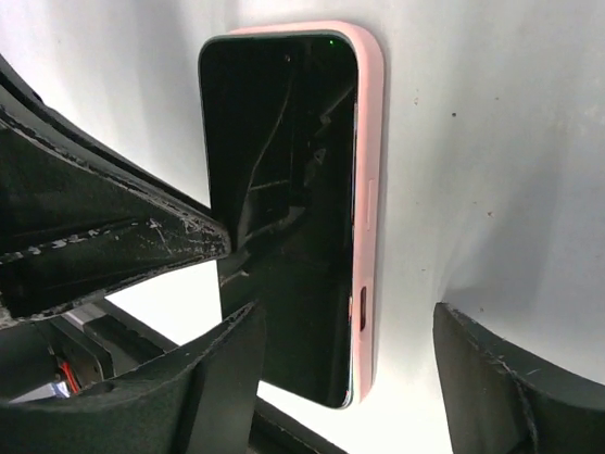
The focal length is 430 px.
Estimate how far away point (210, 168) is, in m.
0.177
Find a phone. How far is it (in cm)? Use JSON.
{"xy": [293, 91], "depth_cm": 14.4}
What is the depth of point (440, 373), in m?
0.139
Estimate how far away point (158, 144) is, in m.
0.222
